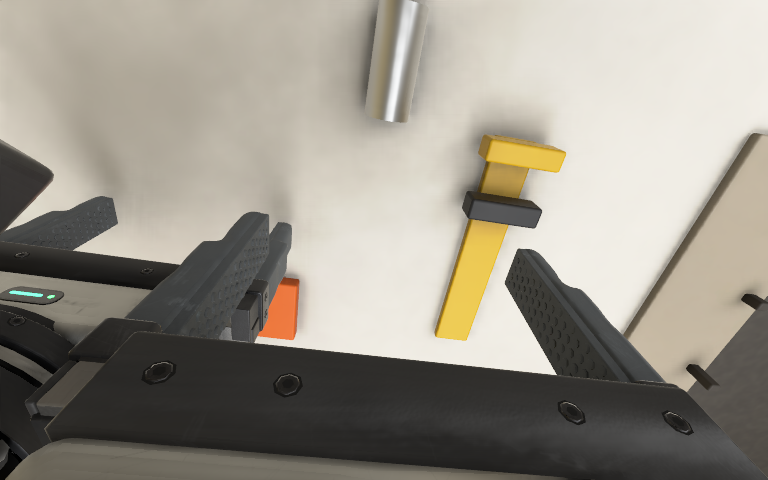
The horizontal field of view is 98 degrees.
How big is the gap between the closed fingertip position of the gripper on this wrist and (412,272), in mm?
131

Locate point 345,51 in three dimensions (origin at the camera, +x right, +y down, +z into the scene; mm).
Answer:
(-24, -117, 207)

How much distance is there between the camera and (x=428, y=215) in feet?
0.844

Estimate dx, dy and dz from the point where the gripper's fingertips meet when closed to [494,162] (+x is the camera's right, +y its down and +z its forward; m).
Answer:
(0.066, -0.054, 0.060)

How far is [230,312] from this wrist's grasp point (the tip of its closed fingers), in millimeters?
72

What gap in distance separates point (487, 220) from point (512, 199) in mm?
26

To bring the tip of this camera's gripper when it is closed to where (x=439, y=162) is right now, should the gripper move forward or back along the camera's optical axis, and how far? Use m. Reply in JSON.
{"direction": "forward", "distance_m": 0.086}

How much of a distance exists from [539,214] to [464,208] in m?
0.050

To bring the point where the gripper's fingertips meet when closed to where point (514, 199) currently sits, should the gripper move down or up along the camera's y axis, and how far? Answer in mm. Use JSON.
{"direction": "up", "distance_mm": 34}

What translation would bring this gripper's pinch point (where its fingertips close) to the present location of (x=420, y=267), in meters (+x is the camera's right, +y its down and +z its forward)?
(0.026, 0.018, 0.126)

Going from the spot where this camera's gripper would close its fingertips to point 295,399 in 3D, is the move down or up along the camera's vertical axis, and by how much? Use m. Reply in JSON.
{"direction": "down", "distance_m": 0.021}

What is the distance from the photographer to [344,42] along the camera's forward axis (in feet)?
0.672

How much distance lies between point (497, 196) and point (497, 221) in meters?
0.020

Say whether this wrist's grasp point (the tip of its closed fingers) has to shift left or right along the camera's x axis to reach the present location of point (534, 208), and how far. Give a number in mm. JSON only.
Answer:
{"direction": "right", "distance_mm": 98}

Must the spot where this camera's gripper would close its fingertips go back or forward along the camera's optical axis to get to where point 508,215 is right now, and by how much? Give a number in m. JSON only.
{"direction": "forward", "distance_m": 0.075}

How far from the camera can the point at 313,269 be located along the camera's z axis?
279mm

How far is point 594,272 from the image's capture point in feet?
0.924

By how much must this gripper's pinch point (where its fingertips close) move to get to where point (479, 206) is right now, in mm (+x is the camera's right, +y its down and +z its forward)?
(60, -27, 72)

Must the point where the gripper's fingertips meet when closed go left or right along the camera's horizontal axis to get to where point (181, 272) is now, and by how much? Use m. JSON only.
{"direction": "left", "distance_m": 0.064}

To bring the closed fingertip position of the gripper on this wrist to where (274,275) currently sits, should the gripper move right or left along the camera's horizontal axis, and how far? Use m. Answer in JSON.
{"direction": "left", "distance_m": 0.066}
